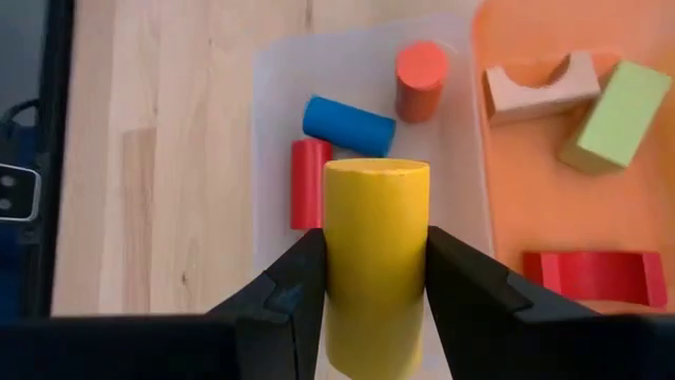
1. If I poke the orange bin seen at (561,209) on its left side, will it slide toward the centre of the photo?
no
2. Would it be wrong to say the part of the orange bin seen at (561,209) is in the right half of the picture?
no
